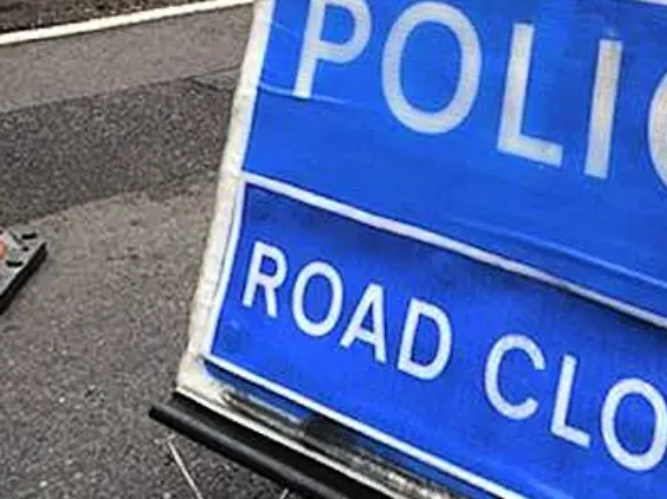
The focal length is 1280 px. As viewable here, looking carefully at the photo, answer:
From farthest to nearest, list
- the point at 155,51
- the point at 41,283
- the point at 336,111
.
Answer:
1. the point at 155,51
2. the point at 41,283
3. the point at 336,111

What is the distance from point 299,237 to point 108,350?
1.21 meters

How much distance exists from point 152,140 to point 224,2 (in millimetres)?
2481

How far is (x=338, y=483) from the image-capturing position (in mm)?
1953

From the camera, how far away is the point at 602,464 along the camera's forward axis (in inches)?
67.5

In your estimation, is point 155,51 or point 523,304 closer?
point 523,304

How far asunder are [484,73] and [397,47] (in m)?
0.16

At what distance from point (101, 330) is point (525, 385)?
1.68 m

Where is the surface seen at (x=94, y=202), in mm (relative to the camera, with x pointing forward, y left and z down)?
(4131, 764, -149)

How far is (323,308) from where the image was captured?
6.65ft

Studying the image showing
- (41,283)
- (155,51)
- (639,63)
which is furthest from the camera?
(155,51)

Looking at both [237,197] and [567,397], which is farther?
[237,197]

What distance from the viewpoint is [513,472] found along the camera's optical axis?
1793mm

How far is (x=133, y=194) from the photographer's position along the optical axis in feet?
13.8

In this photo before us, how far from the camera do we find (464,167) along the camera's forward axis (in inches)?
74.9

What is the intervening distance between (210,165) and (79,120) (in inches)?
28.9

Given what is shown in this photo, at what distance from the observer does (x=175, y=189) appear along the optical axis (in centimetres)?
425

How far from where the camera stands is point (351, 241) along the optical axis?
201 cm

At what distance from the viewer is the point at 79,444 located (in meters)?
2.70

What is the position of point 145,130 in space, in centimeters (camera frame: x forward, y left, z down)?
(484, 70, -44)

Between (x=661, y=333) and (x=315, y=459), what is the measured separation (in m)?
0.59

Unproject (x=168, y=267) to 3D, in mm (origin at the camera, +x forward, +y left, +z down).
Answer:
(3628, 465, 53)
